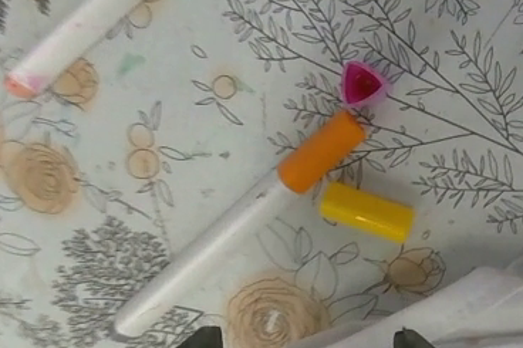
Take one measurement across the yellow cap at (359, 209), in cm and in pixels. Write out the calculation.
Physical size: about 3.0 cm
Edges: (323, 197), (410, 227)
Apparent size = sqrt((410 - 323)^2 + (227 - 197)^2) = 92 px
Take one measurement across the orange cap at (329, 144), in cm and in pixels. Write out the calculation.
Physical size: about 3.0 cm
Edges: (286, 183), (355, 122)
Apparent size = sqrt((355 - 286)^2 + (183 - 122)^2) = 92 px
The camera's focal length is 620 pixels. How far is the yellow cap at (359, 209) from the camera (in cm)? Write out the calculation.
Distance from the camera = focal length * physical size / apparent size = 620 * 3.0 / 92 = 20.2 cm
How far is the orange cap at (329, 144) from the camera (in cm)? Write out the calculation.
Distance from the camera = focal length * physical size / apparent size = 620 * 3.0 / 92 = 20.2 cm
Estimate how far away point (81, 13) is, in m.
0.205
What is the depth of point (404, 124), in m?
0.203
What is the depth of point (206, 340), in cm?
13.2
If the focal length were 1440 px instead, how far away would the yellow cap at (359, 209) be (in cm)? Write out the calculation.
Distance from the camera = focal length * physical size / apparent size = 1440 * 3.0 / 92 = 47.0 cm
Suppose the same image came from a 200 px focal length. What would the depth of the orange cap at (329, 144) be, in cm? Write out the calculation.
Distance from the camera = focal length * physical size / apparent size = 200 * 3.0 / 92 = 6.5 cm
